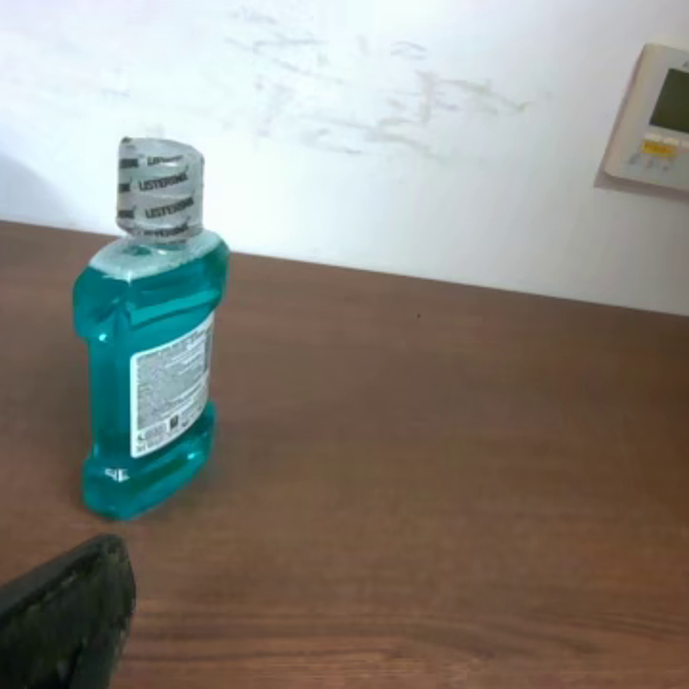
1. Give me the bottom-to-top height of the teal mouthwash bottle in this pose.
It's 0.175 meters tall.
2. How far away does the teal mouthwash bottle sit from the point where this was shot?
Somewhere near 0.249 meters.
